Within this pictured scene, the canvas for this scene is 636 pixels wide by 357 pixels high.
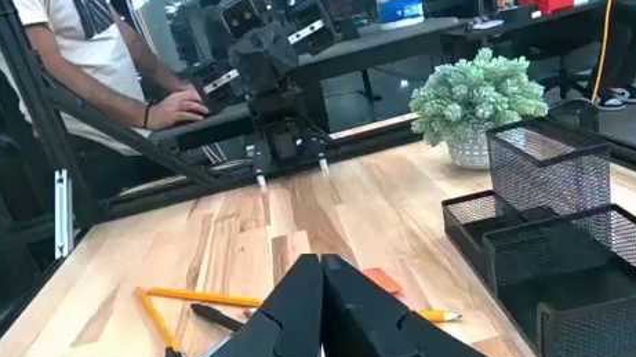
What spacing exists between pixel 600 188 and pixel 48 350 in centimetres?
52.3

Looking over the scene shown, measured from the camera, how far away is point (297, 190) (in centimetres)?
69.4

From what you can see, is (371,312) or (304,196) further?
(304,196)

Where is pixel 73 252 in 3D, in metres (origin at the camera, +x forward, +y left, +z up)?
(0.662, 0.376, -0.115)

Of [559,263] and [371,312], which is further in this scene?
[559,263]

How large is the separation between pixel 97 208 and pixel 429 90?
565mm

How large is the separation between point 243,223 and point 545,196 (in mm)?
378

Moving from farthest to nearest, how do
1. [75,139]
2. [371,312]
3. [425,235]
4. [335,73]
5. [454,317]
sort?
[335,73]
[75,139]
[425,235]
[454,317]
[371,312]

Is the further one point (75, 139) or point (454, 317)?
point (75, 139)

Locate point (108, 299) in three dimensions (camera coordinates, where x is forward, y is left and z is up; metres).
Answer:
(0.505, 0.246, -0.142)

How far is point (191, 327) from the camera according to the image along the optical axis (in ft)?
1.369

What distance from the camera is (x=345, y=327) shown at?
78 millimetres

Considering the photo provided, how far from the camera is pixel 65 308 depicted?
1.657 ft

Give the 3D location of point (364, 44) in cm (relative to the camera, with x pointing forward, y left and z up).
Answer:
(106.2, -10.6, 30.7)

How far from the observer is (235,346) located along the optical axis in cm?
6.2

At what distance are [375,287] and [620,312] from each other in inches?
9.96

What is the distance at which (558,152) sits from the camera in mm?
393

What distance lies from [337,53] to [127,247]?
0.645 metres

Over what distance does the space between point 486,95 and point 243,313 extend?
0.362m

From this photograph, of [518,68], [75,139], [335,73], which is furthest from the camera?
[335,73]

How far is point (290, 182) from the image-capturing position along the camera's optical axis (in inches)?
28.90

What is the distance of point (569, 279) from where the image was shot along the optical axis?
1.192ft

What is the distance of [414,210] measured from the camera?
21.52 inches
